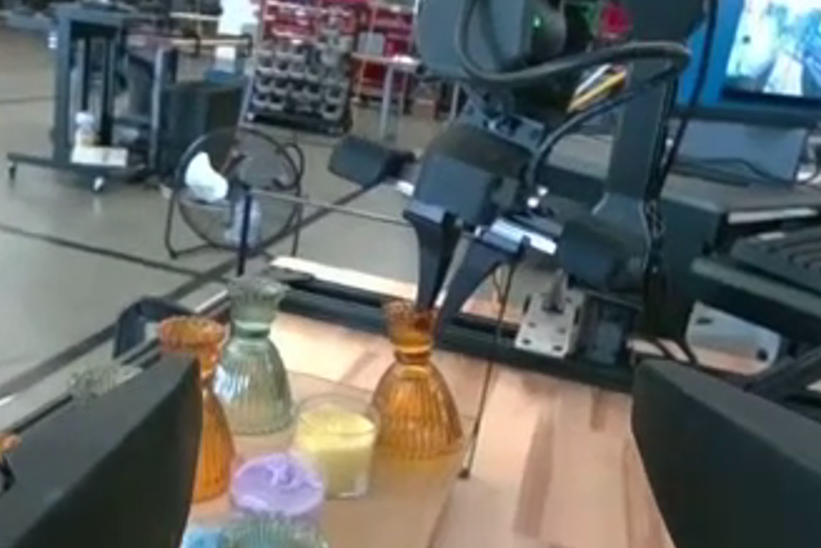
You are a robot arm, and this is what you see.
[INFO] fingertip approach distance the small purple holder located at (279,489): 216 mm
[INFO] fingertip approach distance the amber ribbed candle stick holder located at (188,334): 310 mm
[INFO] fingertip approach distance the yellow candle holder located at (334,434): 303 mm
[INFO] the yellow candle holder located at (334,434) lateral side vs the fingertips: left
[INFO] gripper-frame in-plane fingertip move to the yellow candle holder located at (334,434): 20 mm to the left / 201 mm down
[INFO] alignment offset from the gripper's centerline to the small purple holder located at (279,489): 43 mm to the left / 174 mm down
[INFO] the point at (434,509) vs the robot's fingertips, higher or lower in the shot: lower
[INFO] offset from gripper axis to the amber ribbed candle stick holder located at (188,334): 100 mm to the left / 142 mm down
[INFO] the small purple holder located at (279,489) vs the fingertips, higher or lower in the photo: lower
